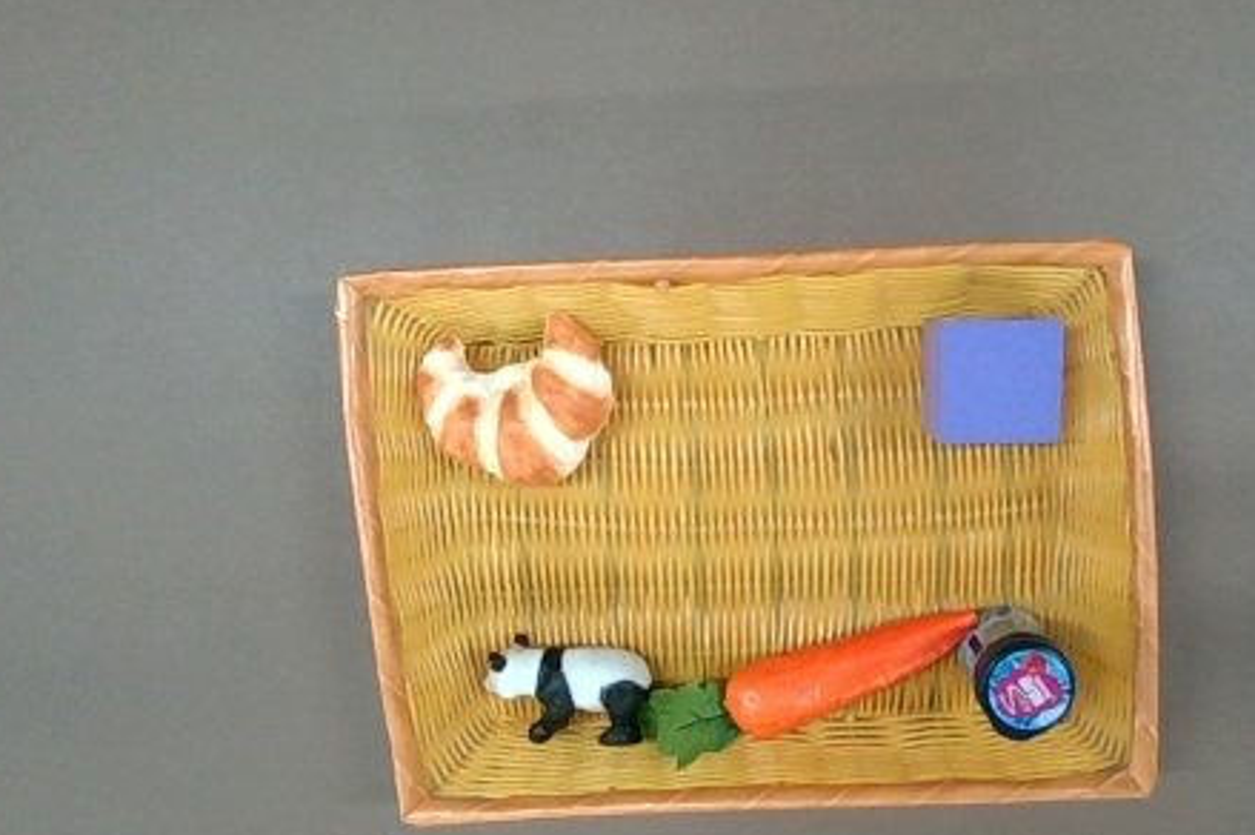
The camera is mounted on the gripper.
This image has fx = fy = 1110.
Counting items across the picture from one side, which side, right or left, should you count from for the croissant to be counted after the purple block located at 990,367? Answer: Right.
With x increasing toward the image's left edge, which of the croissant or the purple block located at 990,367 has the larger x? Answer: The croissant.
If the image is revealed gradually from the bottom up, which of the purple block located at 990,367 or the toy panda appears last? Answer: The purple block.
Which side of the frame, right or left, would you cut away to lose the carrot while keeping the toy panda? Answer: Right.
